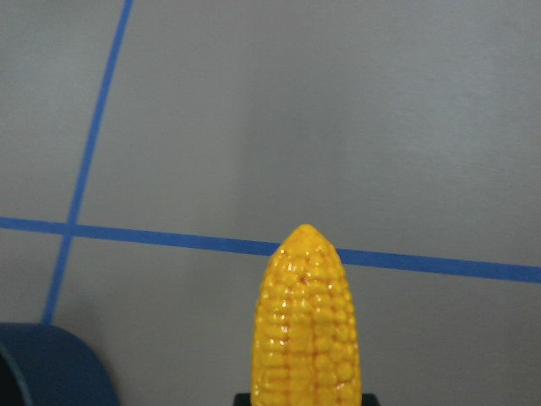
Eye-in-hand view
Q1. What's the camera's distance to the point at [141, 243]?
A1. Depth: 31.2 cm.

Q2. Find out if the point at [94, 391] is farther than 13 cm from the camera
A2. Yes.

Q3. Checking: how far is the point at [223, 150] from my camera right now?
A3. The point at [223, 150] sits about 31.9 cm away.

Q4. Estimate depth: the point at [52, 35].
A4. Somewhere near 40.9 cm.

